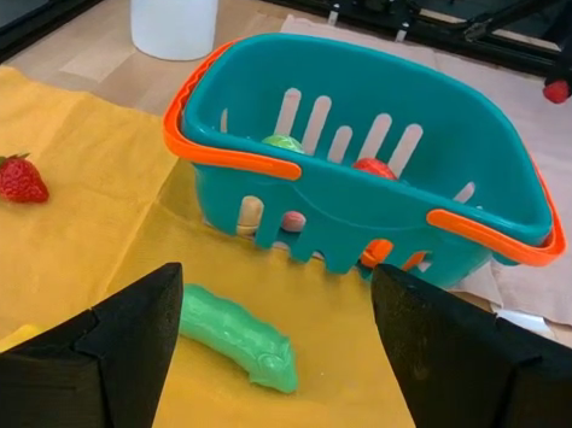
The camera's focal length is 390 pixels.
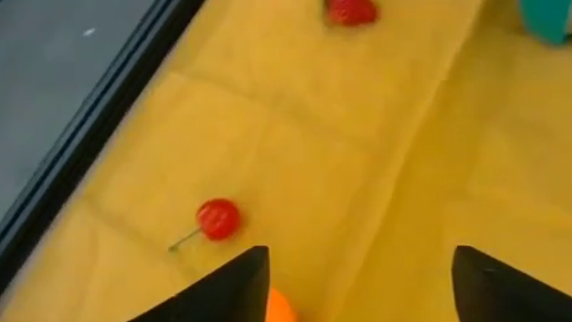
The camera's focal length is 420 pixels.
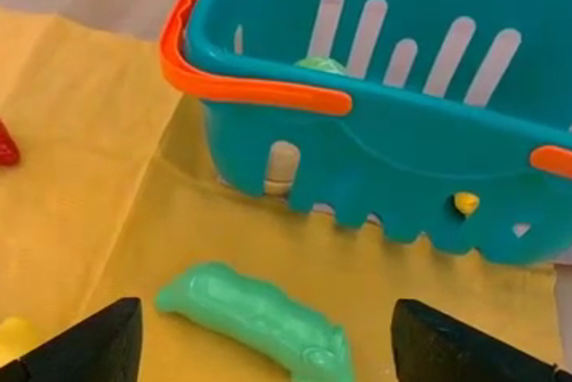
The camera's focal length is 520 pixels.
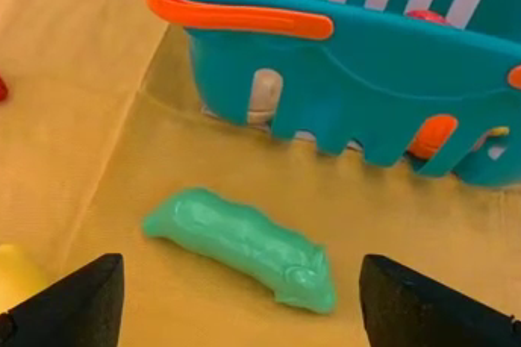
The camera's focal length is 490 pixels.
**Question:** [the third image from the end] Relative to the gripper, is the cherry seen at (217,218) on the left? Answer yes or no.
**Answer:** yes

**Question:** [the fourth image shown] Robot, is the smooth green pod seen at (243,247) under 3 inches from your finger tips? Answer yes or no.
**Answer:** no

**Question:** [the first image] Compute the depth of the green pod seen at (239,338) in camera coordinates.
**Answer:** approximately 8.2 inches

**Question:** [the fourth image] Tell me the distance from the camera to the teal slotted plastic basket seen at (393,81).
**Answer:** approximately 7.7 inches

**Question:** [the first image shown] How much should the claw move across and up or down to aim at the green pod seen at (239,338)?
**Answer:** left by 0.4 inches, then down by 3.0 inches

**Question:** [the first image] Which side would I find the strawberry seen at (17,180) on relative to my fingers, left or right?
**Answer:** left

